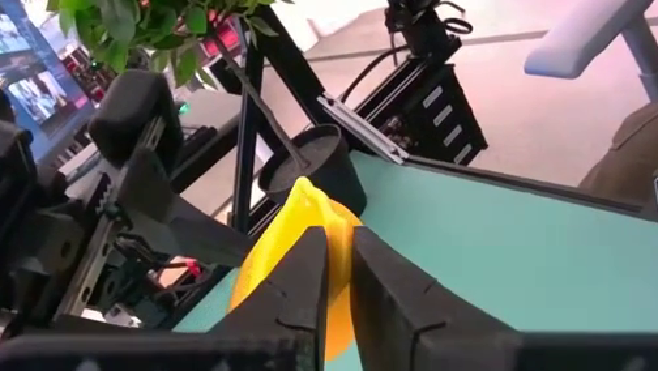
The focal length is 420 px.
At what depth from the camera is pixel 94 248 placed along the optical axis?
173 mm

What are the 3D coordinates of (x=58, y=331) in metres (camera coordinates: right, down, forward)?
(-0.102, 0.055, 0.152)

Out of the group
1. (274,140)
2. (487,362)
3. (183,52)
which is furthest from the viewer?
(274,140)

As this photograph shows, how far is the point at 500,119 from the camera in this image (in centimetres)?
155.4

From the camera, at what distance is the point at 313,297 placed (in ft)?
0.23

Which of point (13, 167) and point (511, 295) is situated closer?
point (13, 167)

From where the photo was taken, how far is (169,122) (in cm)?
21.5

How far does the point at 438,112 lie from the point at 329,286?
0.69 meters

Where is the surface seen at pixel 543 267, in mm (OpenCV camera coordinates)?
(172, 65, 354)

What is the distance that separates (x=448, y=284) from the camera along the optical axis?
1.279 feet

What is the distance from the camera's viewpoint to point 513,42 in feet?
6.21

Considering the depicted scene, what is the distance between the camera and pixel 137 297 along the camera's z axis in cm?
53.6

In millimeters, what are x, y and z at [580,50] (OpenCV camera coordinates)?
(353, -192, 614)

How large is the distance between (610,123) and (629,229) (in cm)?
112.3

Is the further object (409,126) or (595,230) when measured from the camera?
(409,126)

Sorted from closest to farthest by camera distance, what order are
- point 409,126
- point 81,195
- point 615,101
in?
point 81,195 < point 409,126 < point 615,101

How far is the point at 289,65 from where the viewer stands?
0.59m

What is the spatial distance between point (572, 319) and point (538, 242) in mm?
77

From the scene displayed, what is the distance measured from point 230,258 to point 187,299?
0.43m

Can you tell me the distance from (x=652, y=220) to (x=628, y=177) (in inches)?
12.96

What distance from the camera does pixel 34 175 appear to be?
150 mm

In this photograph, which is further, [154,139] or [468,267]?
[468,267]

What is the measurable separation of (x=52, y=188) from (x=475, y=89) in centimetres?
182.0
